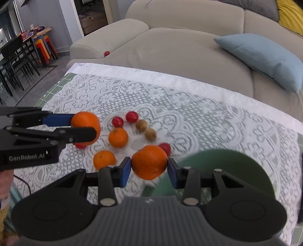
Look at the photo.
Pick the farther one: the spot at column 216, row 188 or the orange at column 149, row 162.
the orange at column 149, row 162
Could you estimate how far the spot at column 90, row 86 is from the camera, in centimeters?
around 48.8 cm
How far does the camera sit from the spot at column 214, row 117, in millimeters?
around 340 mm
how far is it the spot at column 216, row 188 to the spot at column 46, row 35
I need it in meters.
around 2.905 m
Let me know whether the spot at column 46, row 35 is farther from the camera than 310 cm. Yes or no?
no
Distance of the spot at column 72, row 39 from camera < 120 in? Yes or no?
yes
